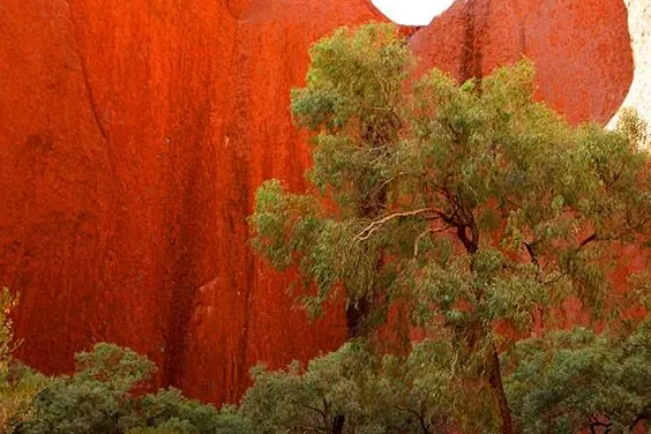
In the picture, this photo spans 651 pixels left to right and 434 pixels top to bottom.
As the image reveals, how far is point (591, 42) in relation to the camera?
3177 centimetres

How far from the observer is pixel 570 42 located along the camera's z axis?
32.8 metres

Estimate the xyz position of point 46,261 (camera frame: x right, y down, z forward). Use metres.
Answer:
(-11.49, 1.85, 30.20)

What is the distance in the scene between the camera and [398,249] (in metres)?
14.9

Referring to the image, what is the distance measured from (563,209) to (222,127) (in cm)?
2484

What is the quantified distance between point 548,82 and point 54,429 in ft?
81.6

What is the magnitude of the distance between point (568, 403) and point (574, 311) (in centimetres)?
590

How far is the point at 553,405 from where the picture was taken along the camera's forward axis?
18.7 metres

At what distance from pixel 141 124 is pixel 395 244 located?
22.5m

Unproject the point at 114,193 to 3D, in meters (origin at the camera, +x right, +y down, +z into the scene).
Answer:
(-9.38, -1.04, 32.58)

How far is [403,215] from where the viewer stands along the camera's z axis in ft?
47.5

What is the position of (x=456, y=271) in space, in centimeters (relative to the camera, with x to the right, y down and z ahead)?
(235, 98, 1279)

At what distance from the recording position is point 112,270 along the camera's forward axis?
1249 inches

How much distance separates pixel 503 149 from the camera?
551 inches

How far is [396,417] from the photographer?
25.5 meters

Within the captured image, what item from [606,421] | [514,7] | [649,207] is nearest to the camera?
[649,207]

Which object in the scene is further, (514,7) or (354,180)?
(514,7)

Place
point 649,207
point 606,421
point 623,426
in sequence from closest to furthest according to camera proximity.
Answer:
point 649,207 → point 623,426 → point 606,421

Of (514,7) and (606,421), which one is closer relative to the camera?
(606,421)

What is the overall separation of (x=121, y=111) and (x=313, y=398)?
1717cm

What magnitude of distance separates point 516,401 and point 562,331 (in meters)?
2.59

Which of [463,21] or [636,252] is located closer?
[636,252]

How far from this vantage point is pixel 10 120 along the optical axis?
99.7 feet
